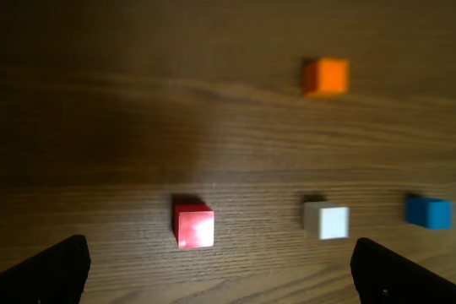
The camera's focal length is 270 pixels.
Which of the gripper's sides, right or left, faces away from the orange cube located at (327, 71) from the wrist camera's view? left
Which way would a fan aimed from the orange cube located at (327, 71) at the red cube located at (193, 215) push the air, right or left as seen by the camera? left
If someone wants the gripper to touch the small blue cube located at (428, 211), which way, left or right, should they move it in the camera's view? right
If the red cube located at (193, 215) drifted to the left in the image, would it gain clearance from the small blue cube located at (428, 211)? yes
